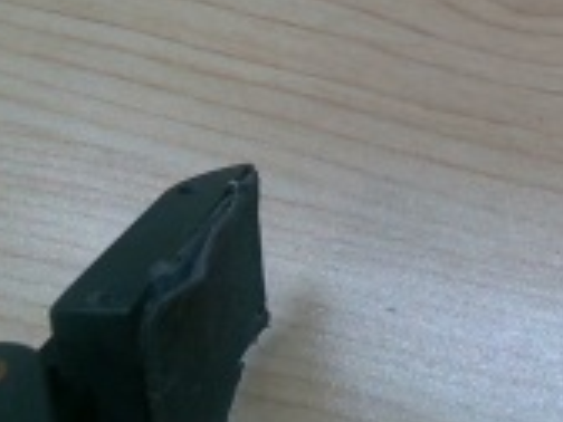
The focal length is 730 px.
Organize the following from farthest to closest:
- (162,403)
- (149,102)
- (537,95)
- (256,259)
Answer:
(149,102) > (537,95) > (256,259) > (162,403)

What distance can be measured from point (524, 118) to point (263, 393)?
0.061m

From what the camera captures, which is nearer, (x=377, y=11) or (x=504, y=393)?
(x=504, y=393)

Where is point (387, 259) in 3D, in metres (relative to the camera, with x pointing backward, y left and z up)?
(-0.114, -0.017, -0.008)

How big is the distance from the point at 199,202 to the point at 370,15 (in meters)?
0.067

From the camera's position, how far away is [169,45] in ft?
0.479

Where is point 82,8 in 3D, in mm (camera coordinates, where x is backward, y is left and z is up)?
(-156, 39, 41)

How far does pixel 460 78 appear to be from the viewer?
0.413ft

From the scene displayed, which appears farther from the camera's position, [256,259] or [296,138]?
[296,138]

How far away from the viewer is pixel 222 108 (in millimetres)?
136

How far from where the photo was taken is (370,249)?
115mm

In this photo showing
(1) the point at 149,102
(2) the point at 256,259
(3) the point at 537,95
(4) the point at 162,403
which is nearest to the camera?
(4) the point at 162,403

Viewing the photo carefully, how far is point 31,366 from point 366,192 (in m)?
0.062

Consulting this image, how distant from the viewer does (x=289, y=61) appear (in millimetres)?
137

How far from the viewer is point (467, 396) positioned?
0.101m

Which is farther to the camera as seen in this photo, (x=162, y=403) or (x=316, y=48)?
(x=316, y=48)

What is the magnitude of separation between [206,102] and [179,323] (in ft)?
0.232

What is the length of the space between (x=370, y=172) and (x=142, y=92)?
0.047 metres

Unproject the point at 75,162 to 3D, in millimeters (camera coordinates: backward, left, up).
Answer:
(-138, 35, 9)

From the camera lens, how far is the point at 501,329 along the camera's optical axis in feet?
0.341

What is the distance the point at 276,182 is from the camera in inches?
4.95

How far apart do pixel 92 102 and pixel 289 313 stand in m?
0.059

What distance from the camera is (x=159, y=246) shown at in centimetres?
7.8
